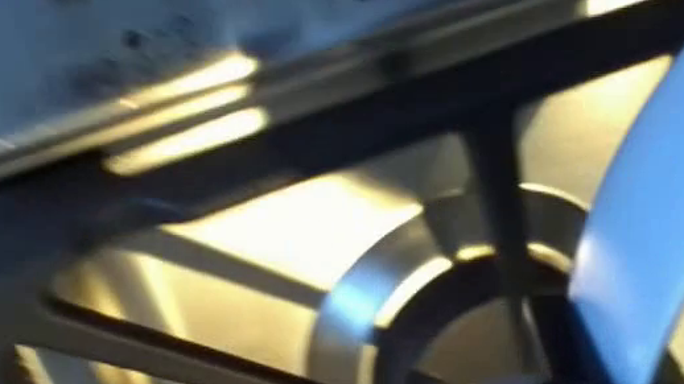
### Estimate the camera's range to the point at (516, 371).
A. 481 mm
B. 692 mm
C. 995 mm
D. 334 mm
D. 334 mm

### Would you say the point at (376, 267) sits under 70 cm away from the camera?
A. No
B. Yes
B. Yes

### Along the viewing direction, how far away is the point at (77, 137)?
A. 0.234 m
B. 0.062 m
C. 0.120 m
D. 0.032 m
A. 0.234 m

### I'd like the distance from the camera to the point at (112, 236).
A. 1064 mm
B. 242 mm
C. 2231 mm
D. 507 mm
B. 242 mm

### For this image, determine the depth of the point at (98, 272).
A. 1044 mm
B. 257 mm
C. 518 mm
B. 257 mm

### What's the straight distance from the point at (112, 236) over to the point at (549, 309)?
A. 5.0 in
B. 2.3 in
A. 5.0 in

